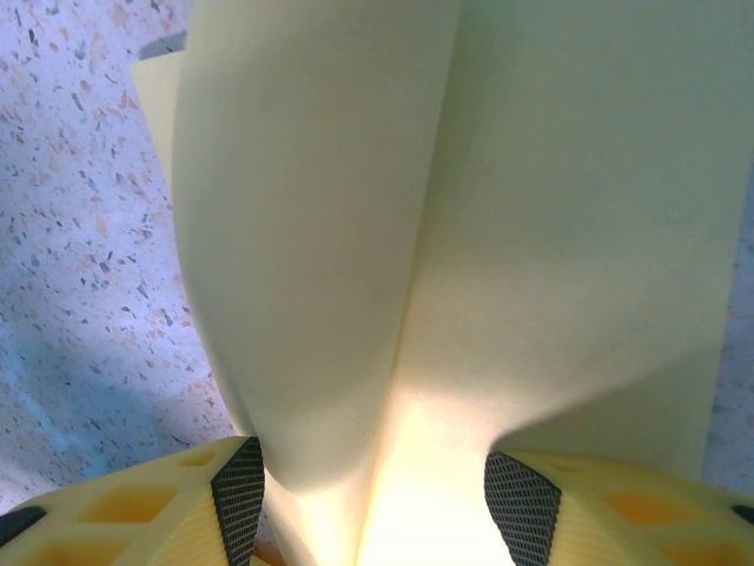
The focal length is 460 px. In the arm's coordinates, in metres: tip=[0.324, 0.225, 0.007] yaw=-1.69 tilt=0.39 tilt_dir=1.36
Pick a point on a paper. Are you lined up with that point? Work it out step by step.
Paper: at (561, 311)
Spot straight below the gripper: (394, 443)
Offset right in the picture ~ 0.028 m
Offset up in the picture ~ 0.037 m
Picture right, in the arm's axes = (cos(yaw), sin(yaw)) = (cos(-1.69), sin(-1.69)) = (-0.119, -0.993)
Picture up, in the arm's axes = (-sin(yaw), cos(yaw)) = (0.993, -0.119)
Move = offset right * picture right + offset up * picture up = 0.028 * (-0.119, -0.993) + 0.037 * (0.993, -0.119) = (0.033, -0.032) m
Goal = tip + move = (0.324, 0.225) + (0.033, -0.032) = (0.357, 0.193) m
Distance to move = sqrt(0.033**2 + (-0.032)**2) = 0.046 m
Lined up (within 0.02 m)? 0.046 >= 0.02, so no
